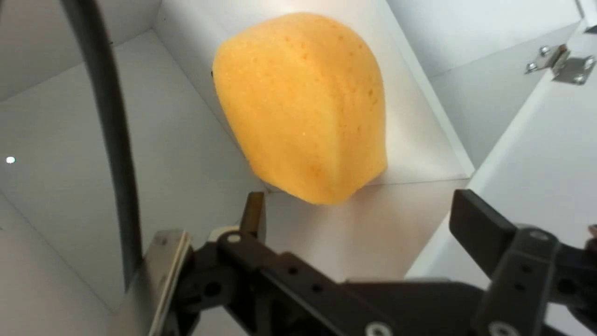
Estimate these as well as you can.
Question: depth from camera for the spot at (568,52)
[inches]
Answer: approximately 11.4 in

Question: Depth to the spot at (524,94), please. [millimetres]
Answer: approximately 274 mm

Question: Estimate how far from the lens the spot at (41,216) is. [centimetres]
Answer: approximately 31.6 cm

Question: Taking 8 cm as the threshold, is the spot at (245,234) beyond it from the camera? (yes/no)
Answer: yes

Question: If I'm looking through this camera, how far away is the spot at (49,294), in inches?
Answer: approximately 10.9 in

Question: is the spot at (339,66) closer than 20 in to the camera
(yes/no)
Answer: yes

